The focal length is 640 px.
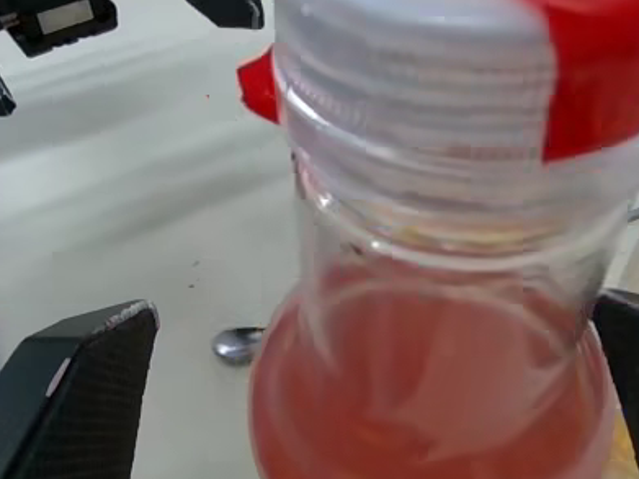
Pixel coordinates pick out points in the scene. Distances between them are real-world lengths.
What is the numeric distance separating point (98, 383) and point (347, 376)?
0.031 m

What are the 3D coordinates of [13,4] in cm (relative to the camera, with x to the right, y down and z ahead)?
(-10.3, -7.9, 21.7)

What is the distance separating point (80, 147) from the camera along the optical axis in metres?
0.358

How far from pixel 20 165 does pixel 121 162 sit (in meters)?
0.055

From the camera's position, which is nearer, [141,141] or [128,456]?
[128,456]

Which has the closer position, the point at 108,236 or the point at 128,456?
the point at 128,456

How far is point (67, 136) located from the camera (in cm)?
36.6

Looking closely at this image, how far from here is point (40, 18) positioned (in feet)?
0.740

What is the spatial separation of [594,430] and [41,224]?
28.3cm

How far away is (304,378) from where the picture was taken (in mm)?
89

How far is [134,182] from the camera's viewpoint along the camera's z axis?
0.334 metres

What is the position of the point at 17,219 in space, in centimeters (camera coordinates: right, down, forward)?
(-15.0, -1.0, 31.6)

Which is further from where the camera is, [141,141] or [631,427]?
[141,141]

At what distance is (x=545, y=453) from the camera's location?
0.303ft

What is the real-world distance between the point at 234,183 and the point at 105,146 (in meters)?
0.083

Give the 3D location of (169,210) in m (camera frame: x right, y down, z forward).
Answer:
(-0.074, -0.014, 0.318)

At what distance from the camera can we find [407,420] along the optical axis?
0.269 ft

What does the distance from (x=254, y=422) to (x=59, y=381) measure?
0.038 meters

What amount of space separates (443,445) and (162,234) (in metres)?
0.241

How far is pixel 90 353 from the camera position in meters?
0.074

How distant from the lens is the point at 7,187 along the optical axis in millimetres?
334
